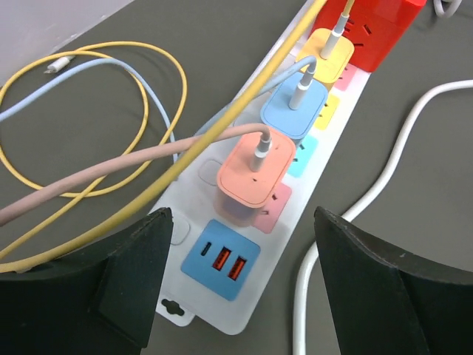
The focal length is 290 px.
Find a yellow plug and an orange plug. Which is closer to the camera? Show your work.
Yellow plug: at (330, 53), depth ≈ 16.5 cm
Orange plug: at (255, 174), depth ≈ 13.7 cm
Depths: 13.7 < 16.5
Answer: orange plug
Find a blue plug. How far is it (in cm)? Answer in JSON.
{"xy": [298, 111], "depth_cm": 15.2}
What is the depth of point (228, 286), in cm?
15.4
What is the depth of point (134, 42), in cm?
24.1
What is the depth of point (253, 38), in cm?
26.4
